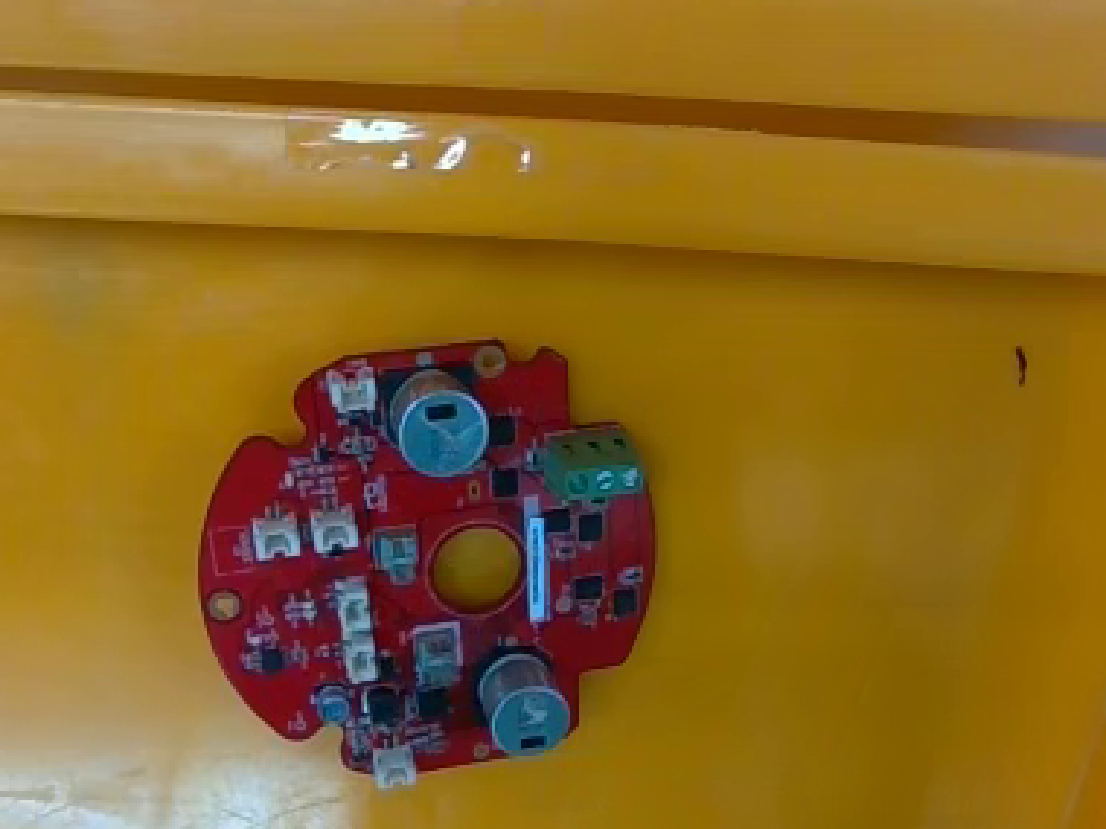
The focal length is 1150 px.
1. Which object is physically narrower, the circuit board near 321,580 or the silver cylinder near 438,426?
silver cylinder
2. Which way, up or down in the image, would the silver cylinder have to slide to end up at the circuit board near 321,580?
down
3. Which side of the image should the circuit board near 321,580 move toward to become horizontally centred?
right
